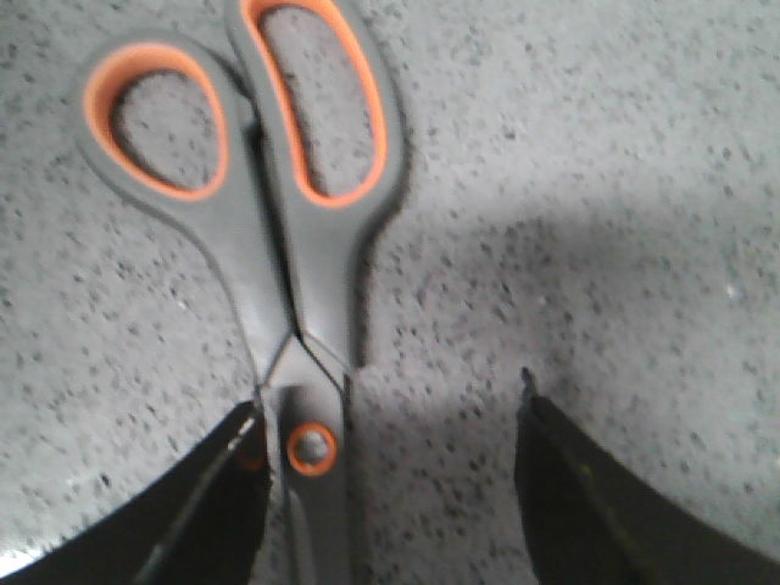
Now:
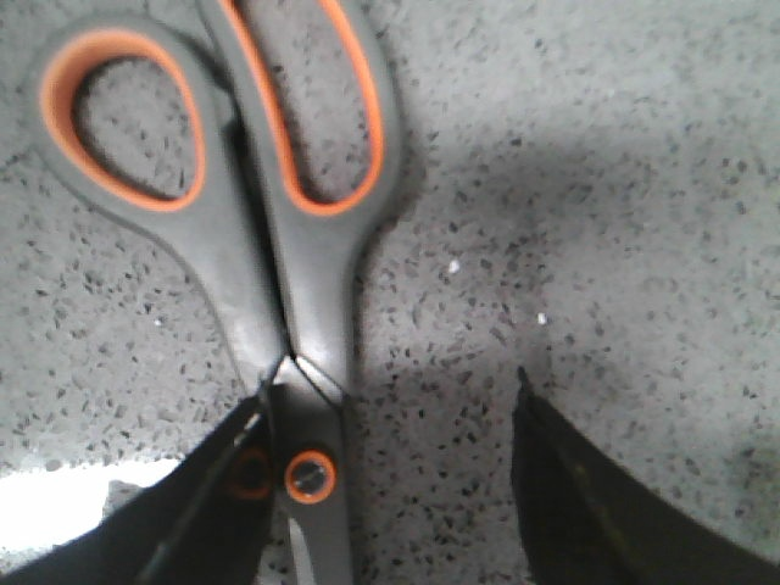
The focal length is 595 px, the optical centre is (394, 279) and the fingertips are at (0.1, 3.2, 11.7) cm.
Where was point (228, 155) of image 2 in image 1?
[247, 152]
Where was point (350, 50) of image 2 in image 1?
[355, 56]
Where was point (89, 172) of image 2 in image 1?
[123, 166]
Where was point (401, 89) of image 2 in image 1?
[402, 91]
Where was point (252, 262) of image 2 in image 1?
[265, 249]
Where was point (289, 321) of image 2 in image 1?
[297, 302]
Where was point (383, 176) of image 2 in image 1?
[386, 168]
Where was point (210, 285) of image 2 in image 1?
[226, 268]
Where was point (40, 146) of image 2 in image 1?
[82, 142]
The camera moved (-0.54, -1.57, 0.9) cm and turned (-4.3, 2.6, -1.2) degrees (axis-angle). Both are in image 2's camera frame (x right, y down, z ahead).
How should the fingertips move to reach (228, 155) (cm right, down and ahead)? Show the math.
Same point in image 1: (247, 152)
Lens distortion: small
Corrected for the turn = (247, 152) rotated by (4.3, -2.6, 1.2) degrees = (218, 99)
Parallax in y = 99 - 155 = -56 px
Pixels from centre = 99 - 279 = -180 px
Depth = (focal length · move down - pixels from centre · move ahead) / parallax = (595 · (-1.57) - (-180) · 0.9) / (-56) = (-934.15 - (-162)) / (-56) = -772.15 / (-56) = 13.8 cm
Right of the camera = (x - centre x) · depth / focal length = (228 - 394) · 13.8 / 595 = -3.9 cm
Down from the camera = (y - centre y) · depth / focal length = (155 - 279) · 13.8 / 595 = -2.9 cm
From the fingertips = (right, down, depth) - fingertips = (-3.9, -2.9, 13.8) - (0.1, 3.2, 11.7) = (-4.0, -6.1, 2.1) cm
Is that point where the fingertips would close? no
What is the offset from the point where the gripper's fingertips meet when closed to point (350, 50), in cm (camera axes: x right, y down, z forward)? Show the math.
Same point in image 1: (355, 56)
Lens distortion: small
Corrected for the turn = (355, 56) rotated by (4.3, -2.6, 1.2) degrees = (331, 1)
Parallax in y = 1 - 50 = -49 px
Pixels from centre = 1 - 279 = -278 px
Depth = (focal length · move down - pixels from centre · move ahead) / parallax = (595 · (-1.57) - (-278) · 0.9) / (-49) = (-934.15 - (-250.2)) / (-49) = -683.95 / (-49) = 14.0 cm
Right of the camera = (x - centre x) · depth / focal length = (350 - 394) · 14.0 / 595 = -1.0 cm
Down from the camera = (y - centre y) · depth / focal length = (50 - 279) · 14.0 / 595 = -5.4 cm
From the fingertips = (right, down, depth) - fingertips = (-1.0, -5.4, 14.0) - (0.1, 3.2, 11.7) = (-1.1, -8.6, 2.3) cm
Is that point where the fingertips would close? no
